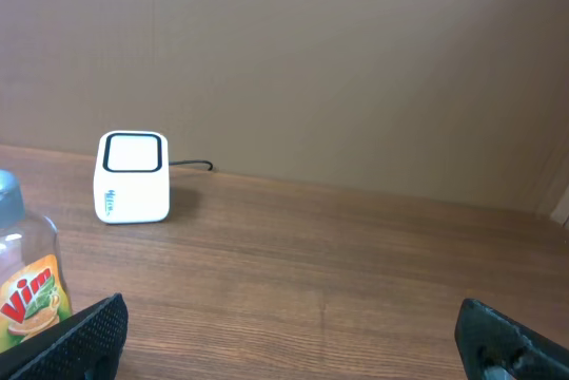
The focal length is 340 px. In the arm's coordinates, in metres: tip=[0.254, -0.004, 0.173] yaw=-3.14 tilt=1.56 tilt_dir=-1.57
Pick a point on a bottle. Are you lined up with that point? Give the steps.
Bottle: pixel (13, 296)
Going straight down, the gripper lands: below the image
Offset right in the image ≈ -0.152 m
Offset up in the image ≈ 0.081 m
Image right, in the arm's axes = (cos(yaw), sin(yaw)) = (cos(-3.14), sin(-3.14)) = (-1.000, -0.002)
Image up, in the arm's axes = (-sin(yaw), cos(yaw)) = (0.002, -1.000)
Move = offset right * image right + offset up * image up = -0.152 * (-1.000, -0.002) + 0.081 * (0.002, -1.000) = (0.152, -0.081) m
New position = tip + move = (0.254, -0.004) + (0.152, -0.081) = (0.406, -0.085) m
Length of the move = sqrt(0.152^2 + (-0.081)^2) = 0.172 m
Lined up (within 0.02 m)? 0.172 >= 0.02, so no
